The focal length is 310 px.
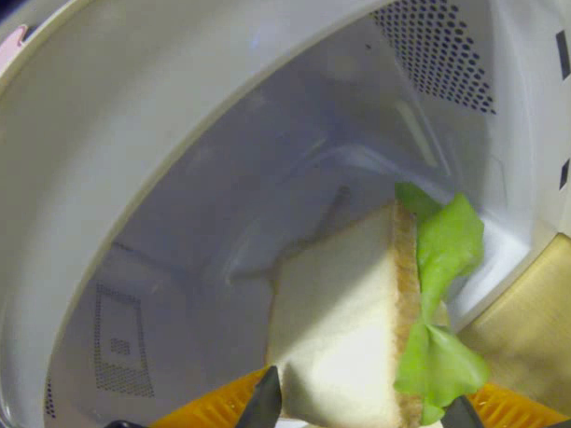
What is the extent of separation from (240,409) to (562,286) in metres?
0.228

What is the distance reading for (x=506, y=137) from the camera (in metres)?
0.100

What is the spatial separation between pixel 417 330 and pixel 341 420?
0.178ft

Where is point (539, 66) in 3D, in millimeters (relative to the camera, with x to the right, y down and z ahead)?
(81, -64, 63)

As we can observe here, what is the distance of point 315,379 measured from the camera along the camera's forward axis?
11.5cm

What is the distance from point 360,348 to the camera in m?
0.106

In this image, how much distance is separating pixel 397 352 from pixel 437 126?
13.3cm

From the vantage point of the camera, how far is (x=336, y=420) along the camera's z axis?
9.5cm

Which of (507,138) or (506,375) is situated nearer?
(507,138)

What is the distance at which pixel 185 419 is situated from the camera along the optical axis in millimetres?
83

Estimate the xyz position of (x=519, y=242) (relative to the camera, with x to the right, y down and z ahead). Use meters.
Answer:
(0.151, 0.017, 0.151)

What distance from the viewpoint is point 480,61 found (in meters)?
0.077

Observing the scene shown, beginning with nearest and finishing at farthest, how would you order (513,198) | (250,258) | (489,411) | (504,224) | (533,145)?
(489,411)
(533,145)
(513,198)
(504,224)
(250,258)

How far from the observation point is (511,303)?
16.2cm

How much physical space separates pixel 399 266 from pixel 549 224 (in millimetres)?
124

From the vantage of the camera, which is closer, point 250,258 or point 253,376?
point 253,376

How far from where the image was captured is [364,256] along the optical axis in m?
0.132

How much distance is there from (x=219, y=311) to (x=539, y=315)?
0.897ft

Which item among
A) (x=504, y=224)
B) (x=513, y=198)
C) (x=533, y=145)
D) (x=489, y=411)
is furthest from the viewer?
(x=504, y=224)

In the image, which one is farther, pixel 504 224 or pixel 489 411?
pixel 504 224

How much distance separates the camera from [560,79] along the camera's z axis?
6.6 cm

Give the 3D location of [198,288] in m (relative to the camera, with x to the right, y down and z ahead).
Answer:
(-0.095, 0.086, 0.300)

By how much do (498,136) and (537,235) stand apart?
0.092 metres
